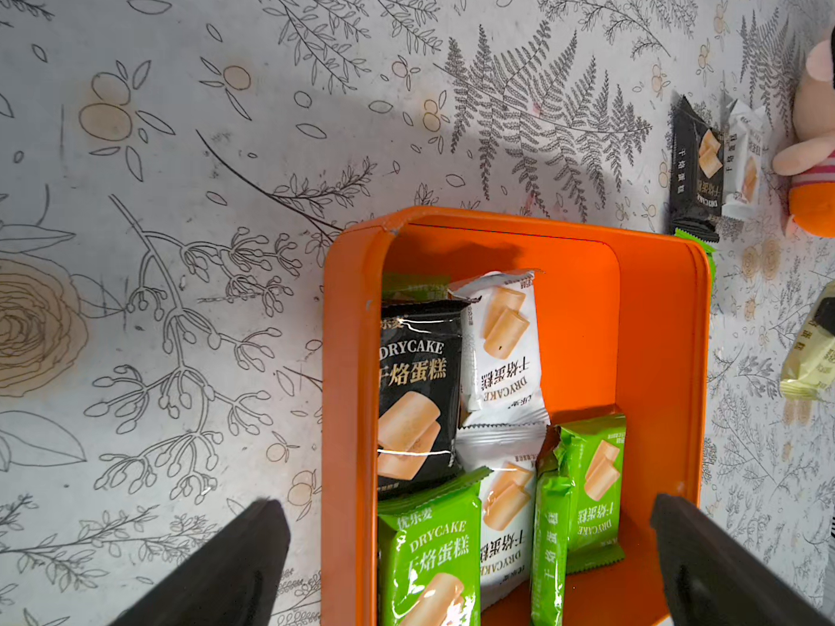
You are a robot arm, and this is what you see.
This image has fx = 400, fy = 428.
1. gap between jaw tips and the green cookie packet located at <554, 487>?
It's 10.9 cm.
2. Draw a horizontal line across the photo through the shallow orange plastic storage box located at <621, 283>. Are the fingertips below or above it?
In the photo, the fingertips are below the shallow orange plastic storage box located at <621, 283>.
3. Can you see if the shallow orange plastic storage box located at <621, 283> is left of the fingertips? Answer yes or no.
No
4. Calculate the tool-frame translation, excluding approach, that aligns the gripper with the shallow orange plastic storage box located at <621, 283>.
The gripper should go 10.5 cm right and 2.6 cm down.
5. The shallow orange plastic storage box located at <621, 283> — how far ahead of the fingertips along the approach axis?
17.0 cm in the pointing direction.
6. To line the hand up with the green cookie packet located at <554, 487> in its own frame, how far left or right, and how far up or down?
To center the green cookie packet located at <554, 487> on the tool axis, the gripper moves 4.5 cm right and 7.5 cm down.
